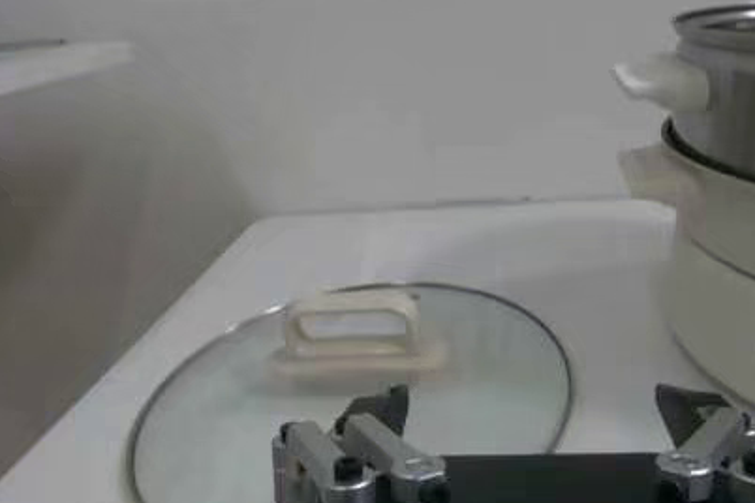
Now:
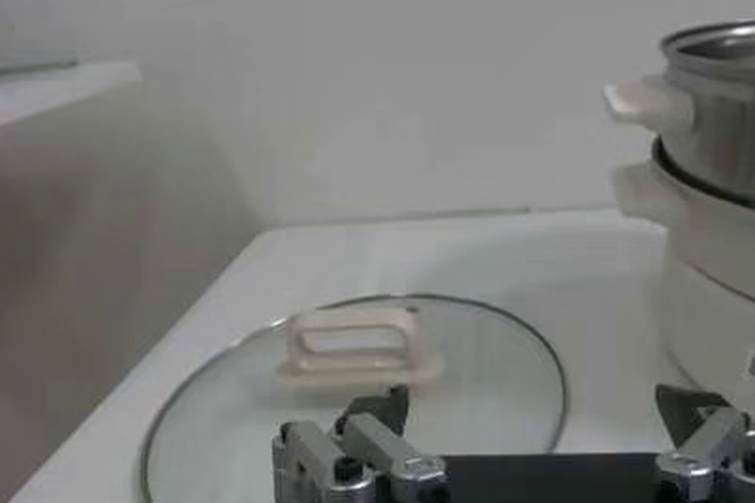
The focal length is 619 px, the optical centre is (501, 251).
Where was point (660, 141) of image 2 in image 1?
[671, 123]
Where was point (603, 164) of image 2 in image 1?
[606, 153]
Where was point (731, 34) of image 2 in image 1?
[744, 17]
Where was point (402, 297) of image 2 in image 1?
[402, 285]
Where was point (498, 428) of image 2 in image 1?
[501, 418]
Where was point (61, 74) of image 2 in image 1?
[50, 52]
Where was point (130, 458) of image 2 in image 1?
[118, 447]
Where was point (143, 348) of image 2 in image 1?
[135, 339]
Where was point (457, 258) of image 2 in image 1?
[457, 247]
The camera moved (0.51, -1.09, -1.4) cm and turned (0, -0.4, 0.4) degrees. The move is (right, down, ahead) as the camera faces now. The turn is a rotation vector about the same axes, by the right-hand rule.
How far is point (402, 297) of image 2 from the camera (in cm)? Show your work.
Match in image 1: (402, 285)
Lens distortion: small
Without the rotation = (402, 285) rotated by (0, 0.4, -0.4) degrees = (407, 286)
Disparity in y = 286 − 297 = -11 px
Pixels from centre = 286 − 251 = 35 px
Depth = (focal length × move down − pixels from centre × move ahead) / disparity = (619 × (-1.09) − 35 × (-1.4)) / (-11) = (-674.71 − (-49)) / (-11) = -625.71 / (-11) = 56.9 cm
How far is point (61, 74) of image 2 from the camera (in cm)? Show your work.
Match in image 1: (50, 52)
Lens distortion: small
Without the rotation = (50, 52) rotated by (0, 0.4, -0.4) degrees = (55, 56)
Disparity in y = 56 − 74 = -18 px
Pixels from centre = 56 − 251 = -195 px
Depth = (focal length × move down − pixels from centre × move ahead) / disparity = (619 × (-1.09) − (-195) × (-1.4)) / (-18) = (-674.71 − 273) / (-18) = -947.71 / (-18) = 52.7 cm
